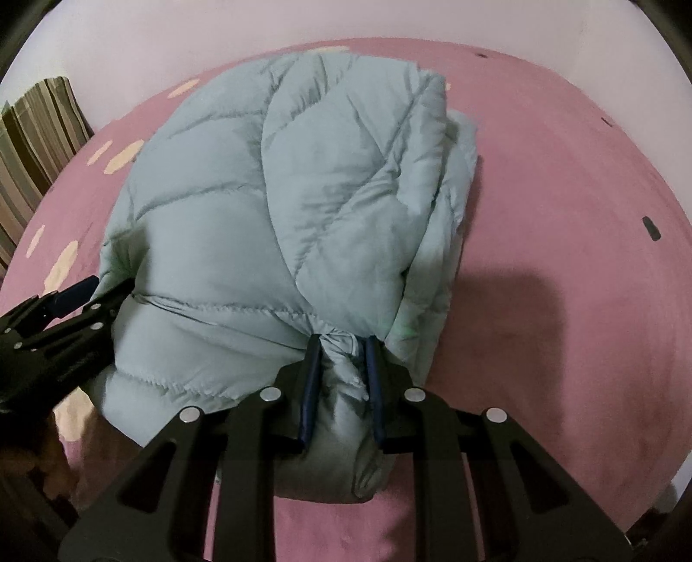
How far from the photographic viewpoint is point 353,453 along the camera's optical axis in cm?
8.0

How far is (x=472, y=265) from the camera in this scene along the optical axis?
0.505ft

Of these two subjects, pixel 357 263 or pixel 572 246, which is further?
pixel 572 246

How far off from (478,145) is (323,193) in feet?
0.662

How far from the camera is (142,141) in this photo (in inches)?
13.58

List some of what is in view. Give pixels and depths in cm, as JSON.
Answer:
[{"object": "jacket", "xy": [281, 195], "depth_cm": 11.7}]

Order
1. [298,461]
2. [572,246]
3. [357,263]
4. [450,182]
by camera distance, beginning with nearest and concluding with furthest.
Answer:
[298,461] < [357,263] < [450,182] < [572,246]

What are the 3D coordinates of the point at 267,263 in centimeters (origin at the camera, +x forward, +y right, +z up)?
(11.2, -3.4, 0.8)

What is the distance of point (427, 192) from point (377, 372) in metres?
0.086

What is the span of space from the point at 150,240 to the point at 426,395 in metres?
0.152

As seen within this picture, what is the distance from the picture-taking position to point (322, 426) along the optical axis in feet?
0.276

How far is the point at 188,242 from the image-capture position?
112 mm

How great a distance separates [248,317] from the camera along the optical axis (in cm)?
10.8

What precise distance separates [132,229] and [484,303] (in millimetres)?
221

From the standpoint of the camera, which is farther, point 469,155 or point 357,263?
point 469,155

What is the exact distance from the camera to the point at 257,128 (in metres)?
0.124

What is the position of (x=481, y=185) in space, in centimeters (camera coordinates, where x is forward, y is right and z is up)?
(18.9, 11.2, 7.8)

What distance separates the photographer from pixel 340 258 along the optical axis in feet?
0.365
